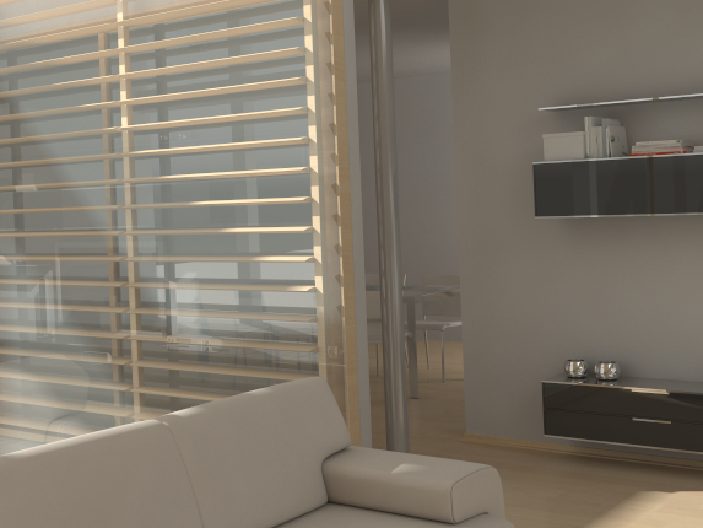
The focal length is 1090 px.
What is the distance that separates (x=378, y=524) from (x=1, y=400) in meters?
1.41

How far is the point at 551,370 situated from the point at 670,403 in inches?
32.9

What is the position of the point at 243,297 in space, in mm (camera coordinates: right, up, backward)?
(-495, -154, -4969)

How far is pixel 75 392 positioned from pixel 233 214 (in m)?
1.17

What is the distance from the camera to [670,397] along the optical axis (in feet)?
18.8

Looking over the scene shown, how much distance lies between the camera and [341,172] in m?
5.60

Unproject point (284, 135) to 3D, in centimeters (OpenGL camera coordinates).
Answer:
(-33, 62, -521)

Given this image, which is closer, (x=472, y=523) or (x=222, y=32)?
(x=472, y=523)

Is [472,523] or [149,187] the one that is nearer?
[472,523]

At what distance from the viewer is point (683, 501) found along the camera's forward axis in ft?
17.7

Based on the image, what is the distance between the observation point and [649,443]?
582 cm

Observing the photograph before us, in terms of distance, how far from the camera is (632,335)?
20.1 feet

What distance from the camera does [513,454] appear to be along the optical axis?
638 centimetres

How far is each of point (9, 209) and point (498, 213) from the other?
3396 mm

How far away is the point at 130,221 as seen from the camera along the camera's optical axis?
4382 millimetres

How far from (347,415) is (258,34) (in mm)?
1993

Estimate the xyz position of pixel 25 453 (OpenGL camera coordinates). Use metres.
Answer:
(-0.91, -0.53, -3.01)

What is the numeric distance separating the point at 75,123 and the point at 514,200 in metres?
3.10

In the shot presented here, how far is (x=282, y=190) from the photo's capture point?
520 cm

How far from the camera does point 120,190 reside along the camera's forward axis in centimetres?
433

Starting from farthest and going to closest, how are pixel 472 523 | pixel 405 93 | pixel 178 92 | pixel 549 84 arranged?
1. pixel 405 93
2. pixel 549 84
3. pixel 178 92
4. pixel 472 523

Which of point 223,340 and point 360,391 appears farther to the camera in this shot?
point 360,391

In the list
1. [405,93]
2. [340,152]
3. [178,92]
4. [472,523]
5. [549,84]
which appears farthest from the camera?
[405,93]
